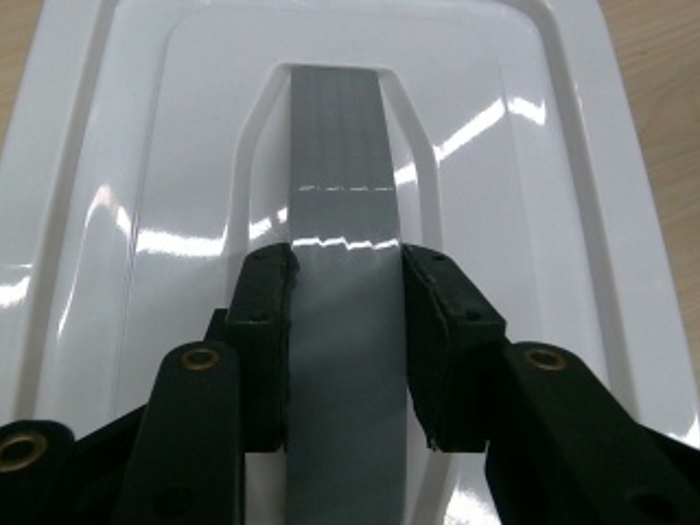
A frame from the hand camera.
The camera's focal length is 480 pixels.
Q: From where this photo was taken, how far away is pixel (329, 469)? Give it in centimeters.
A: 8.8
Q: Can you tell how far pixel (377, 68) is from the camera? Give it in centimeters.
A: 13.1
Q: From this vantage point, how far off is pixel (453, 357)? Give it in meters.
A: 0.072
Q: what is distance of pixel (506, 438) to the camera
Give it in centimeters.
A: 6.6
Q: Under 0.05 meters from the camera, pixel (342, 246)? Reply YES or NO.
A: NO
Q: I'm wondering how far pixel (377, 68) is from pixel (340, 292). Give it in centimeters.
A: 6.9
